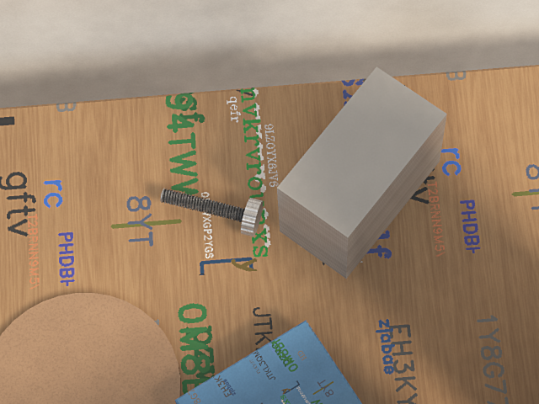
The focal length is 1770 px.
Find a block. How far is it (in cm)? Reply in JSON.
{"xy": [360, 172], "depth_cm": 86.6}
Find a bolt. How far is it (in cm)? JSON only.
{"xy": [219, 209], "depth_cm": 91.3}
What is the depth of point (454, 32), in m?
1.02
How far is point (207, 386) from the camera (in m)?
0.86
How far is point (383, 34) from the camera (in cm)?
101.9
